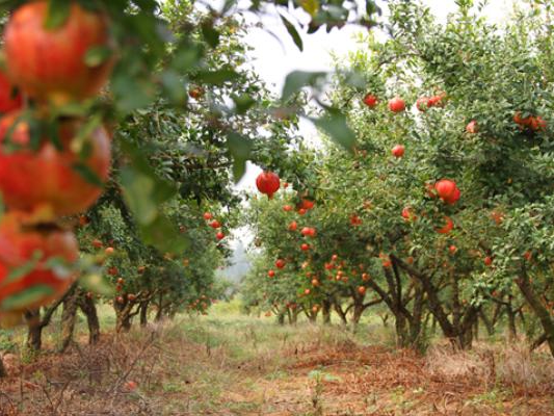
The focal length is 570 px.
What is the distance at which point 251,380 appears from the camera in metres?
11.2

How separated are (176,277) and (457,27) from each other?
13.0 meters

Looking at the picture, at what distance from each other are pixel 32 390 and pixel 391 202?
5.24 metres

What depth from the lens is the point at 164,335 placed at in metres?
16.0

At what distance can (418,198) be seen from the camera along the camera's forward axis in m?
6.40

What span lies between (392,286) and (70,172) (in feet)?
46.5

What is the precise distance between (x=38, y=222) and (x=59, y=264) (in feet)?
0.19

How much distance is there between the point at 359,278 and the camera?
568 inches

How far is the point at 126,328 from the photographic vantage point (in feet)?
60.2

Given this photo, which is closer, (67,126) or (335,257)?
(67,126)

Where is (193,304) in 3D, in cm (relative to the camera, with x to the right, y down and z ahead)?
(-331, 383, 2248)

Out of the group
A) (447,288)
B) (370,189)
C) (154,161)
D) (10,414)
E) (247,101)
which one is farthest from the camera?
(447,288)

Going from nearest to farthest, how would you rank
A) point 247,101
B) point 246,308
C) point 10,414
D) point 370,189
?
1. point 247,101
2. point 10,414
3. point 370,189
4. point 246,308

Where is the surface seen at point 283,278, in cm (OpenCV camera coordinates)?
(21, 239, 1927)

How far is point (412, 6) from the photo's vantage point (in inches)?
239

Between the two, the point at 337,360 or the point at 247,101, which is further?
the point at 337,360

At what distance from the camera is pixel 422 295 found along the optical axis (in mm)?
13486

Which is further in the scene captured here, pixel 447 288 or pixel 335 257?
pixel 447 288

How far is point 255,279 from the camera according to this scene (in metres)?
28.0

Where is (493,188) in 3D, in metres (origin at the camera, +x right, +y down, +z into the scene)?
(2.32, -0.21, 6.07)

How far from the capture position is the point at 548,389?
7819 millimetres

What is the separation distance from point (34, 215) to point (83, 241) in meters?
7.25

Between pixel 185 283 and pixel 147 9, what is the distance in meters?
17.4
